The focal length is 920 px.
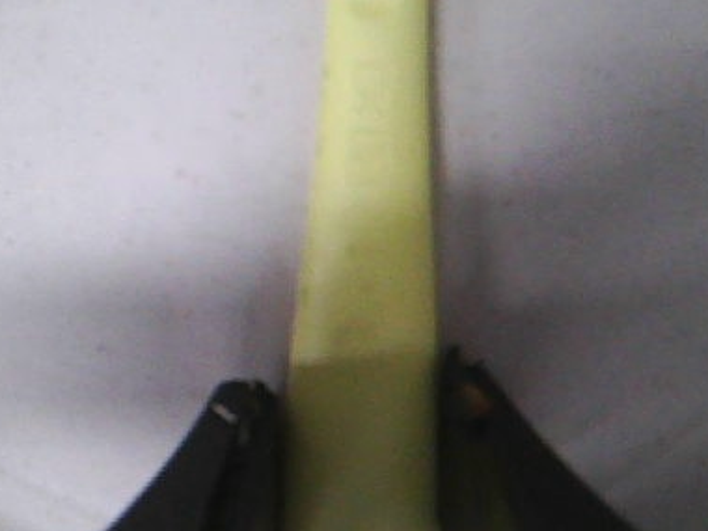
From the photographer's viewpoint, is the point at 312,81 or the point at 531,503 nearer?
the point at 531,503

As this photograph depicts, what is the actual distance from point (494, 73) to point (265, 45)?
29mm

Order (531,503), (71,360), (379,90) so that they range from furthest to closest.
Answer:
1. (71,360)
2. (379,90)
3. (531,503)

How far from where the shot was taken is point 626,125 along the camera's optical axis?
0.371 ft

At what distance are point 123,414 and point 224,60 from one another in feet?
0.170

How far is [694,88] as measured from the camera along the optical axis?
111 millimetres

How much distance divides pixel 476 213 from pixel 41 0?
6.2 cm

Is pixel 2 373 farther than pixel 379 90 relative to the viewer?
Yes

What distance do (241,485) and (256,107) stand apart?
0.049 m

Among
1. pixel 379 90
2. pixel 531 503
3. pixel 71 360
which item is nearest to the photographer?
pixel 531 503

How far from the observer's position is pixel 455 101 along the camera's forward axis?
4.49 inches

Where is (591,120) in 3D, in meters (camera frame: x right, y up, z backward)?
(0.029, 0.018, -0.113)

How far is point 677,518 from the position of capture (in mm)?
127

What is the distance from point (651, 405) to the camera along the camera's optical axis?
122 mm

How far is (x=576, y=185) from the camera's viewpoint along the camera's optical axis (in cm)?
11.6

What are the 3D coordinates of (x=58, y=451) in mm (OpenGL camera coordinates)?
(-42, -26, -133)

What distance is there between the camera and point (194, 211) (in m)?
0.121

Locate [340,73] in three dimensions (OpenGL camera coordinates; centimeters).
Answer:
(-0.2, 2.3, -10.8)

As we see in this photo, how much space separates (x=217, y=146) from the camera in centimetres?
11.8

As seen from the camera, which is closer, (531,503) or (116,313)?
(531,503)

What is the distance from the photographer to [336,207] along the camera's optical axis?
0.110 meters
